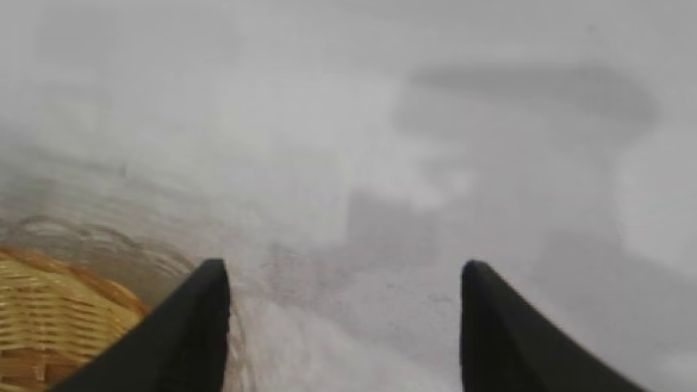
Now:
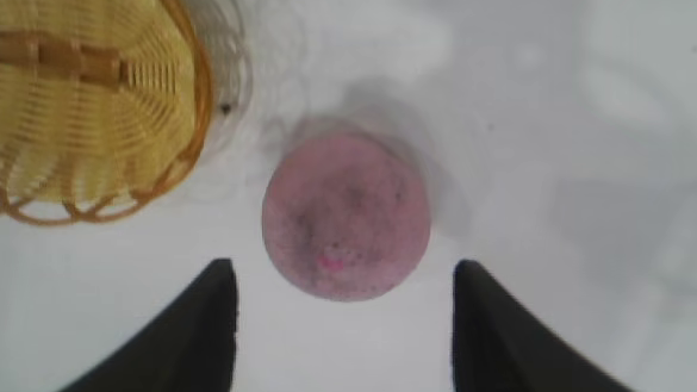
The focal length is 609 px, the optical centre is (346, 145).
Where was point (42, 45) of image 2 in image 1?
[48, 364]
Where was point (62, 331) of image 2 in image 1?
out of view
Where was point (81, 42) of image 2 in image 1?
[85, 359]
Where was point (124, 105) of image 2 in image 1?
out of view
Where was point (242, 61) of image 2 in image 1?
[244, 370]
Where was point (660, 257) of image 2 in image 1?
out of view
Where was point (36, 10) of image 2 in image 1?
[44, 330]
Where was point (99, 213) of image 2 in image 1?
out of view
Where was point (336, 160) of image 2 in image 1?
out of view
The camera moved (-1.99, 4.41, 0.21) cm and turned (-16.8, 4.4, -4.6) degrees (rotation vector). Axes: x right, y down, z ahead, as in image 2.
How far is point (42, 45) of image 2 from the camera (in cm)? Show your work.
Match in image 1: (48, 364)
Lens distortion: small
Corrected for the turn = (48, 364) rotated by (16.8, -4.4, 4.6) degrees = (-4, 156)
Shift in y = 156 − 45 = 111 px
Pixels from centre = 156 − 145 = 11 px
Depth = (focal length × move down − pixels from centre × move ahead) ÷ shift = (609 × 4.41 − 11 × 0.21) ÷ 111 = (2685.69 − 2.31) ÷ 111 = 2683.38 ÷ 111 = 24.2 cm
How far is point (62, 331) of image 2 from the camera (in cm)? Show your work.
Match in image 1: out of view, so can't triangulate
Estimated depth ≈ 29.7 cm
